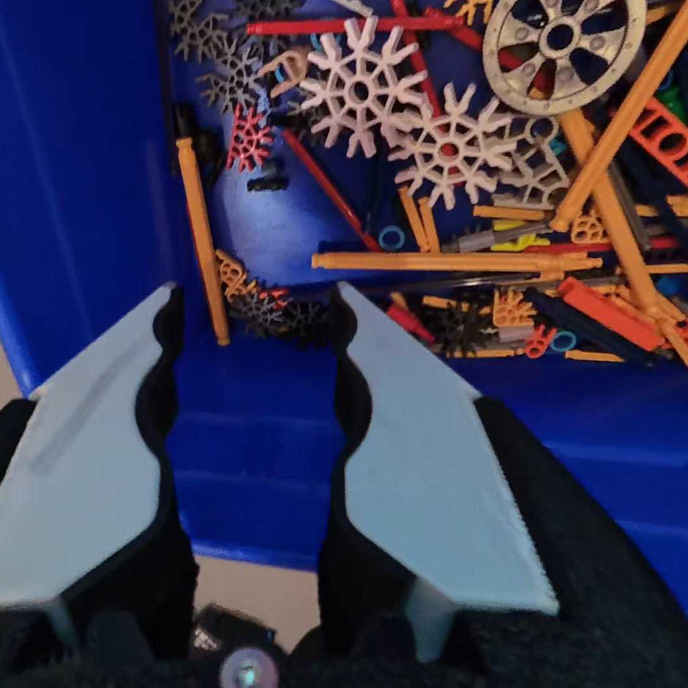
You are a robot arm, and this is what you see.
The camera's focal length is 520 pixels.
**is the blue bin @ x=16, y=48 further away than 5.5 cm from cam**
Yes

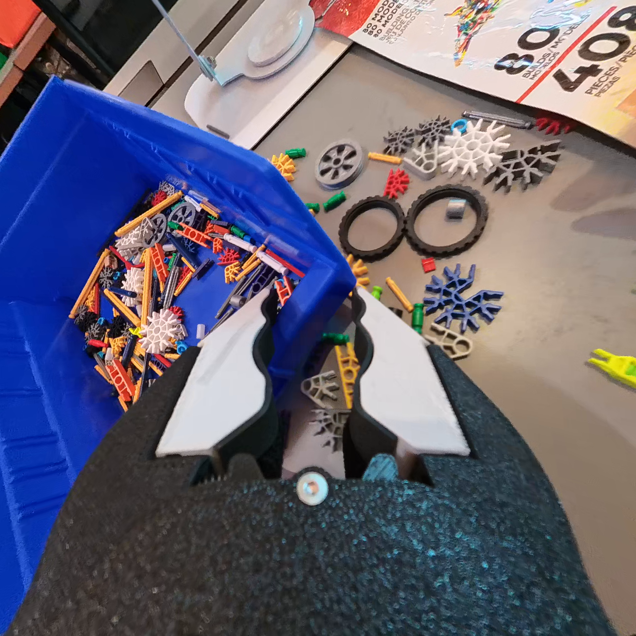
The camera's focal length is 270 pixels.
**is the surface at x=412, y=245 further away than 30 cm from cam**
No

